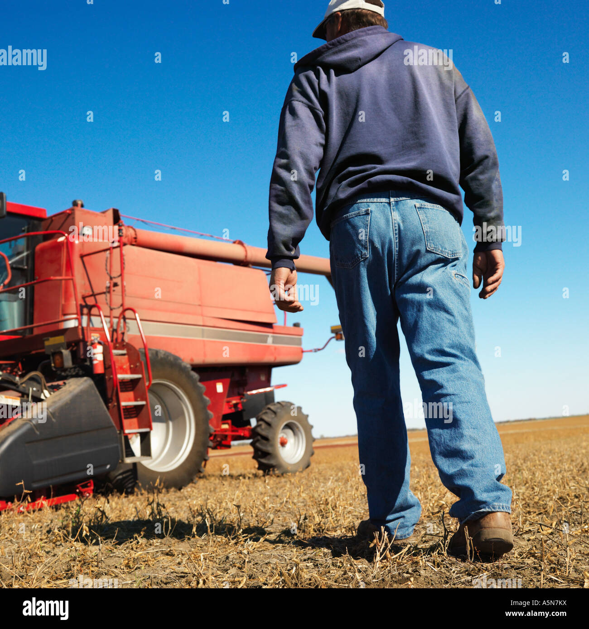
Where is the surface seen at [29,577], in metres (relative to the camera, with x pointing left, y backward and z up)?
(0.96, -2.08, -0.95)

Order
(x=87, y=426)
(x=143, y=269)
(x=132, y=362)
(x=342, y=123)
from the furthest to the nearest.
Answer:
(x=143, y=269) > (x=132, y=362) > (x=87, y=426) > (x=342, y=123)

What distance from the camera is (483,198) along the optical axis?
2.33 meters

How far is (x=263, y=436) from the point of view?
7434 millimetres

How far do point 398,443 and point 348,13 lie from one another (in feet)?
5.82

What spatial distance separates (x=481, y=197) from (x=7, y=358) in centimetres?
548

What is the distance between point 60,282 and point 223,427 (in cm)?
286

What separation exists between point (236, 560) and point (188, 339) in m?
5.00

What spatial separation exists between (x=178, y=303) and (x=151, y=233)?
0.90 metres

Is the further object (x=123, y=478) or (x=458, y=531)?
(x=123, y=478)

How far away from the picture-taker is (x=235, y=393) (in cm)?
815

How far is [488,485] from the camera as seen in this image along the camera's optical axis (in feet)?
6.09

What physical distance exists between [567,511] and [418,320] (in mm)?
1527

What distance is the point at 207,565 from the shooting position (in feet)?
6.94

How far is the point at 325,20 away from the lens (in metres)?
2.47

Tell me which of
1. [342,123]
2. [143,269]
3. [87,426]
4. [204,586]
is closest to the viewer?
[204,586]

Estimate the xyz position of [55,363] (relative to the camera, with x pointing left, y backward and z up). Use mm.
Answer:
(2282, -5480, -469)

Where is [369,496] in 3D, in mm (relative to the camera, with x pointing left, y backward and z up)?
(-293, -2227, -706)

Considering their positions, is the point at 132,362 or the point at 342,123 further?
the point at 132,362

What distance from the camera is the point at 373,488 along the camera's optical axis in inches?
86.7

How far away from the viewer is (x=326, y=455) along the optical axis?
1402 cm

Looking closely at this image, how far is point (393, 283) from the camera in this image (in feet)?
6.99

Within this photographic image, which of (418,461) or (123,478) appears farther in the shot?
(418,461)
